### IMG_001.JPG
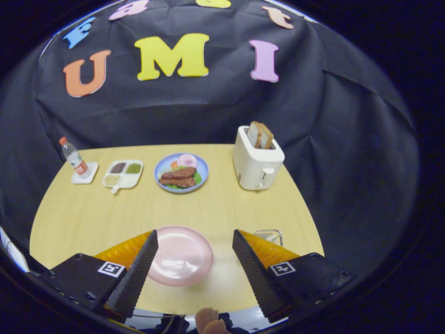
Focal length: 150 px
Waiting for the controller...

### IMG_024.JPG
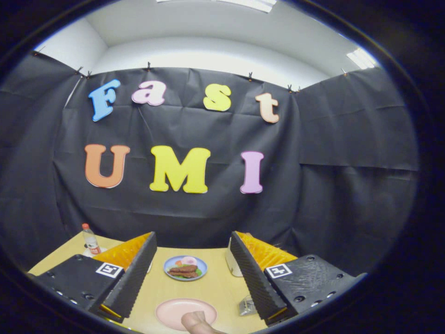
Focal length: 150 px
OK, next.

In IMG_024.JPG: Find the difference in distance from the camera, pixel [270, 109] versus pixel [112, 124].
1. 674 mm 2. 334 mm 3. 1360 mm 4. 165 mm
2
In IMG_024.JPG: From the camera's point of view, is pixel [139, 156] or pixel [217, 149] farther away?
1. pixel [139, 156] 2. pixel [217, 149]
2
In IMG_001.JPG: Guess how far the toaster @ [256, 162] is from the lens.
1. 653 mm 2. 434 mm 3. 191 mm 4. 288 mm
2
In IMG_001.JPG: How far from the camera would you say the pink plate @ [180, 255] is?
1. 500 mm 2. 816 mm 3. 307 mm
3
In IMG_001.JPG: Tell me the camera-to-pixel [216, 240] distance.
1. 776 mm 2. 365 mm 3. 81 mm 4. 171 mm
2
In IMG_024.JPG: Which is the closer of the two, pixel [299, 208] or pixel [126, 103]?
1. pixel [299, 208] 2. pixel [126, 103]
2
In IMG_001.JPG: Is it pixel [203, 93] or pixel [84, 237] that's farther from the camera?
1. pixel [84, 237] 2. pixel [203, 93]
2
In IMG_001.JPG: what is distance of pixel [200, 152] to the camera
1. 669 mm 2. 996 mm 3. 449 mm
1
